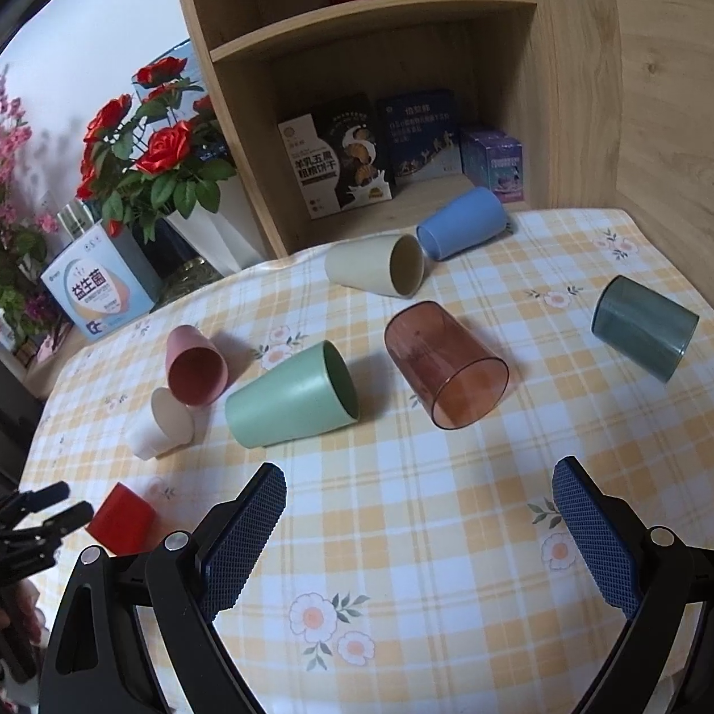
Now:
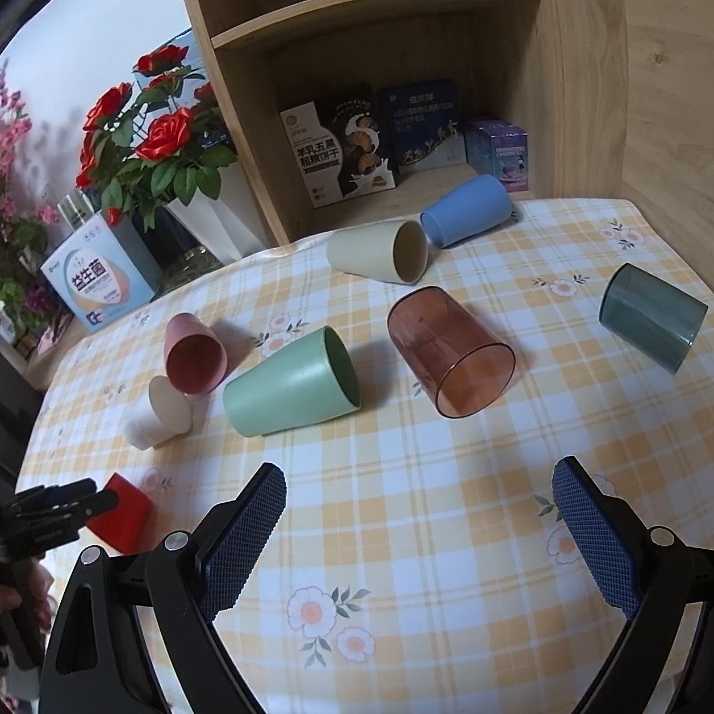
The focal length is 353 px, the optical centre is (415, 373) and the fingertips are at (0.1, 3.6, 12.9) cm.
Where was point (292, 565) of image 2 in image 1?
[294, 571]
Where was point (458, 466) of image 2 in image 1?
[454, 476]
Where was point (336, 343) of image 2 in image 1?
[335, 356]
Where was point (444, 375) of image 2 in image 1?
[440, 387]
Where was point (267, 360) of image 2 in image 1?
[268, 373]
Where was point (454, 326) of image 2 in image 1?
[449, 339]
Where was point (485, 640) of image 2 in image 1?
[483, 643]
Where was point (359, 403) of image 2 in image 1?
[358, 415]
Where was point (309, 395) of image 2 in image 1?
[309, 407]
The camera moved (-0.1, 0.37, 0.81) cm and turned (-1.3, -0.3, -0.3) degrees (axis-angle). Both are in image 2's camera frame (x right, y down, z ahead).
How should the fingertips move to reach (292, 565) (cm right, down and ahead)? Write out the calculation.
In image 1: (294, 571)
Lens distortion: too large to triangulate
Depth by eye ≈ 22.1 cm
Right of the camera ≈ -9.1 cm
Down from the camera ≈ 14.2 cm
Offset = (right, down, depth) − fingertips = (-9.1, 14.2, 22.1) − (0.1, 3.6, 12.9) = (-9.2, 10.6, 9.2) cm
Between the fingers? no
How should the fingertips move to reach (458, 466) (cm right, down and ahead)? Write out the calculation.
In image 1: (454, 476)
Lens distortion: small
Corrected for the turn = (454, 476) rotated by (1.3, 0.3, 0.3) degrees = (455, 468)
Disparity in x = 455 − 458 = -3 px, too small to triangulate
Depth by eye ≈ 25.2 cm
Right of the camera ≈ 3.1 cm
Down from the camera ≈ 6.9 cm
Offset = (right, down, depth) − fingertips = (3.1, 6.9, 25.2) − (0.1, 3.6, 12.9) = (3.0, 3.3, 12.3) cm
Between the fingers? no
